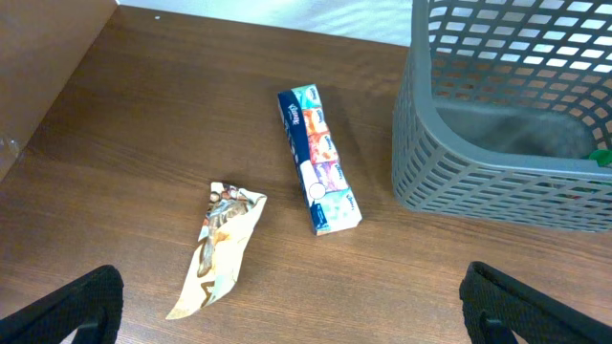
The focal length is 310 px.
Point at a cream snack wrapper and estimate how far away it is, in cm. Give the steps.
Location: (236, 204)
Opposite edges: (199, 309), (240, 189)
Apparent size = √((240 − 199)² + (309 − 189)²) = 127 px
Physical size ≈ 18.2 cm
Depth = focal length × physical size ÷ apparent size = 310 × 18.2 ÷ 127 = 44.4 cm
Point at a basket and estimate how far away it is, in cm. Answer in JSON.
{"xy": [502, 114], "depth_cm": 59.0}
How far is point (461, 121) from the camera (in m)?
0.58
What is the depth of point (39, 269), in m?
0.49
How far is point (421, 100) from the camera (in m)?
0.29
